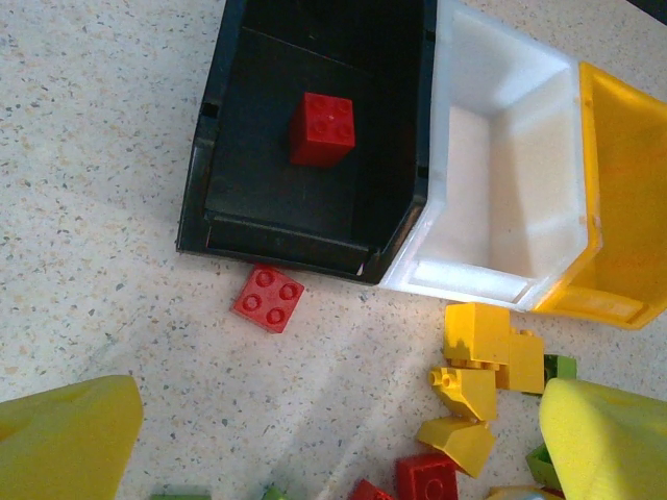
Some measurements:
Packing a shelf left to right in the order shown in the photo, does the green brick seen at column 540, row 466 go in after or before the red cube lego seen at column 323, row 120?
after
Putting the green brick seen at column 540, row 466 into the spot the red cube lego seen at column 323, row 120 currently occupies means moving it which way in the image, left or right?
left
